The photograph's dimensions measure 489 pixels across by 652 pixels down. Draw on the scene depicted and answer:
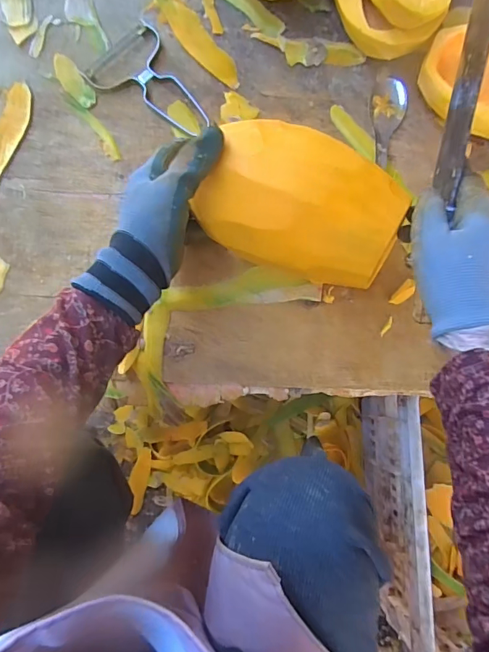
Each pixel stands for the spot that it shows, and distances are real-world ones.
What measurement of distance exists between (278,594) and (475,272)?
262 millimetres

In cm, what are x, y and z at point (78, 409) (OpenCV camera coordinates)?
(-11.7, 5.8, 30.9)

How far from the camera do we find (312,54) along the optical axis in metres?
0.49

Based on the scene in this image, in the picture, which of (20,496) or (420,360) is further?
(420,360)

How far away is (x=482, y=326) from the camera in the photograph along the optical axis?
308 mm

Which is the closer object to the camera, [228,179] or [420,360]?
[228,179]

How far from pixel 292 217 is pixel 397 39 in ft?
0.81

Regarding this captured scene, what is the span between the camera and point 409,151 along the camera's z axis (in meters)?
0.48

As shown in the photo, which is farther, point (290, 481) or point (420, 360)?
point (420, 360)

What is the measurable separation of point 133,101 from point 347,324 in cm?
32.6

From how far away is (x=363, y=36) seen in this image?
1.460 ft

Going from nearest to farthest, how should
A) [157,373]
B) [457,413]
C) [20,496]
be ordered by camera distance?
[20,496], [457,413], [157,373]

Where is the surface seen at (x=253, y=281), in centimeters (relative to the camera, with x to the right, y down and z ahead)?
(0.9, -4.5, 44.6)

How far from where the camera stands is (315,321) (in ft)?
1.47

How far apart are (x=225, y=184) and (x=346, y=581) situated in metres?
0.31

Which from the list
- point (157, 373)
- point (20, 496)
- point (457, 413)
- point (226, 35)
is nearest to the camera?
point (20, 496)

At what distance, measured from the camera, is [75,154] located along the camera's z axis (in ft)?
1.51

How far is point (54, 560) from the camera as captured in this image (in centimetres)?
33.0

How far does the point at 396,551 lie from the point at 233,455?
0.27 metres

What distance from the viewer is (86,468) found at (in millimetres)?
345

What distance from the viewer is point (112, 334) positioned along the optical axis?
323 mm

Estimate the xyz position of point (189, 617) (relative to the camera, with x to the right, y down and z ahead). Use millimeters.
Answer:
(-49, 262, 397)

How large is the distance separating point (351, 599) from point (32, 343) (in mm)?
287
